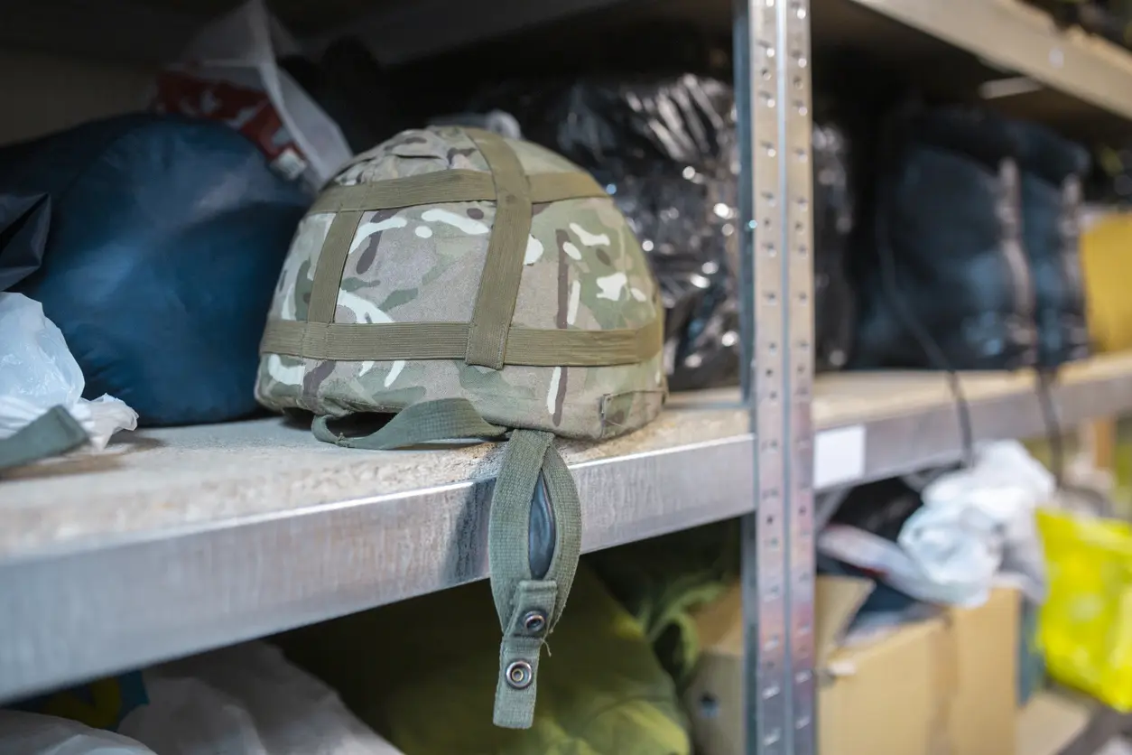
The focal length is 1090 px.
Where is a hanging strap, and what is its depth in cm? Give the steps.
Location: (512, 535)
Endpoints: (455, 398), (533, 720)
Apparent span = √((533 - 455)² + (720 - 398)²) = 331 px
Physical span ≈ 19.6 cm
Depth = focal length · physical span / apparent span = 1090 · 19.6 / 331 = 64.5 cm
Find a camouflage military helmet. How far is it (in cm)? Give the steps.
Location: (473, 340)
Endpoints: (405, 132), (527, 724)
Apparent span = √((527 - 405)² + (724 - 132)²) = 604 px
Physical span ≈ 39.4 cm
Depth = focal length · physical span / apparent span = 1090 · 39.4 / 604 = 71.1 cm
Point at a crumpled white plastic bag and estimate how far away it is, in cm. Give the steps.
Location: (984, 521)
Endpoints: (928, 577), (1041, 463)
Apparent span = √((1041 - 928)² + (577 - 463)²) = 161 px
Physical span ≈ 17.3 cm
Depth = focal length · physical span / apparent span = 1090 · 17.3 / 161 = 117.1 cm
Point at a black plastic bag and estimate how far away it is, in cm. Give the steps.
Location: (689, 202)
Endpoints: (573, 80), (841, 362)
Apparent span = √((841 - 573)² + (362 - 80)²) = 389 px
Physical span ≈ 36.6 cm
Depth = focal length · physical span / apparent span = 1090 · 36.6 / 389 = 102.6 cm
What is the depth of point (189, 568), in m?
0.566
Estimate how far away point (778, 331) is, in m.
0.930
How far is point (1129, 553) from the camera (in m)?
1.360
